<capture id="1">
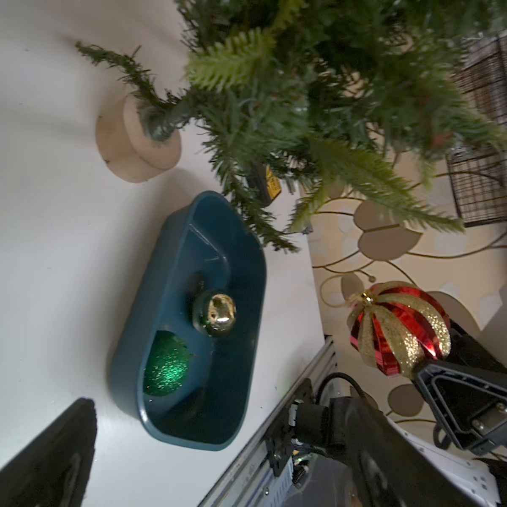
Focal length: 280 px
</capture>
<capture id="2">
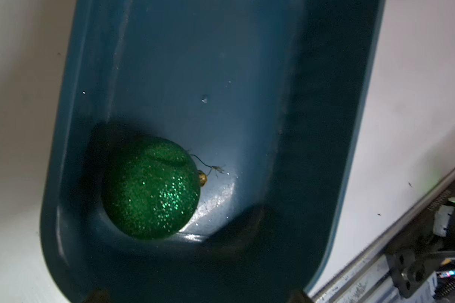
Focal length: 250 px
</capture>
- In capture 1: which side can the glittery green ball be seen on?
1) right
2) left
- 2)
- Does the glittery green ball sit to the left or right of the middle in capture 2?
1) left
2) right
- 1)
